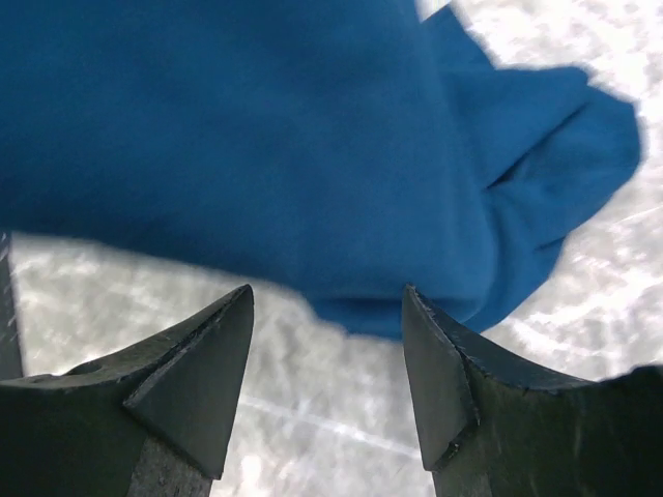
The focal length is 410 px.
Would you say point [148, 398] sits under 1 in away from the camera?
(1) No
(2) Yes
(1)
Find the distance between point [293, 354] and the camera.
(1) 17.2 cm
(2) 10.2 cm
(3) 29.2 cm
(3)
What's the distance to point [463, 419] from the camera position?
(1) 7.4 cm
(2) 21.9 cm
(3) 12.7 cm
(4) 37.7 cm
(1)
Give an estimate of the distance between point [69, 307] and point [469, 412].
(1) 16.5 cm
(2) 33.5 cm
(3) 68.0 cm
(2)
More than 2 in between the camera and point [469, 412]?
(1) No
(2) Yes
(2)
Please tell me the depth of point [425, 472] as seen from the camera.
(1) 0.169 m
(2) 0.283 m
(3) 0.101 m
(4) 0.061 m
(2)
